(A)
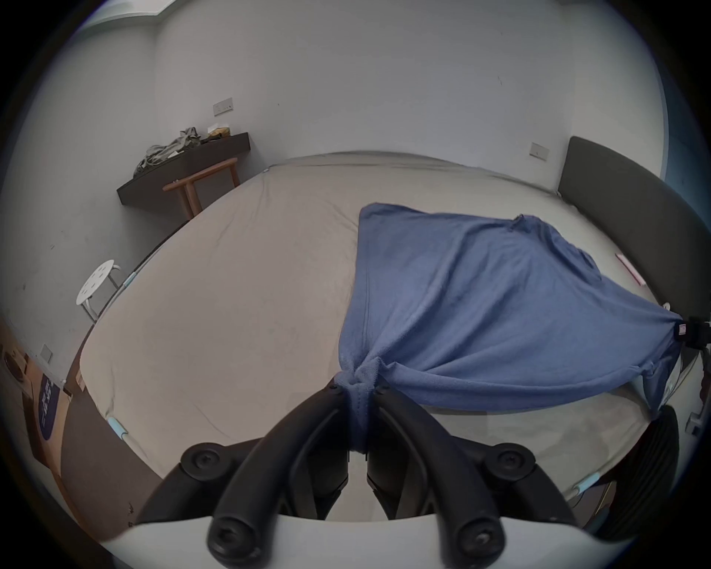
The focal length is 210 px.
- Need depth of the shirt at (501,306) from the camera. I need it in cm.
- 25.9 cm
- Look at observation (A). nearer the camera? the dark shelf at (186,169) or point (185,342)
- point (185,342)
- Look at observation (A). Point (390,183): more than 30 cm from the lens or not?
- yep
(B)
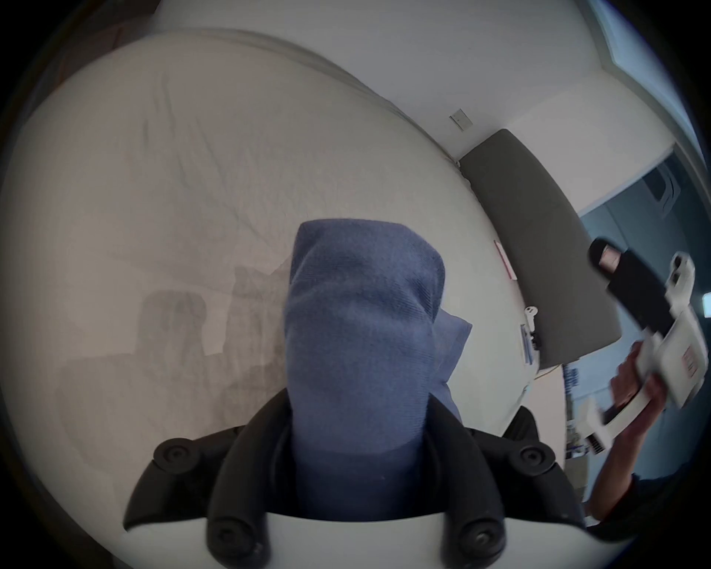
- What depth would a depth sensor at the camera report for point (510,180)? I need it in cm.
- 97.1 cm
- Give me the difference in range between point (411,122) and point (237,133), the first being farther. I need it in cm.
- 76.1 cm
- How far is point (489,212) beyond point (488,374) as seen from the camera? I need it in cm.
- 76.3 cm
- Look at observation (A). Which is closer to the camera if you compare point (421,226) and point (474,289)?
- point (474,289)
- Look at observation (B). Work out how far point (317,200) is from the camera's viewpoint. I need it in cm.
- 22.1 cm
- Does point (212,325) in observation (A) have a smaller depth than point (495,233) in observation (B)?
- yep
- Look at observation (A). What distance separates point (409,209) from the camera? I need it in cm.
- 49.0 cm
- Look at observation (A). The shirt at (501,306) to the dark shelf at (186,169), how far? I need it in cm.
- 128.8 cm
